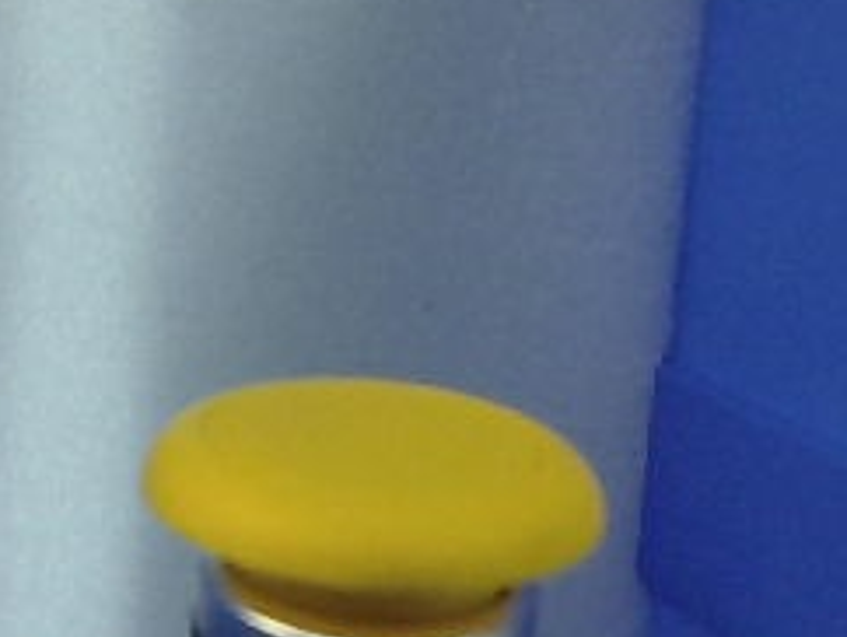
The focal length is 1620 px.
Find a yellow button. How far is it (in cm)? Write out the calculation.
Location: (362, 502)
Edge pixels: (152, 504), (603, 504)
Apparent size = 603 - 152 = 451 px
Real size ≈ 4.1 cm
Depth = focal length * real size / apparent size = 1620 * 4.1 / 451 = 14.7 cm
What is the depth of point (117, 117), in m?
0.241
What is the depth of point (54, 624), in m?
0.245
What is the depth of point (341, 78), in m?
0.244
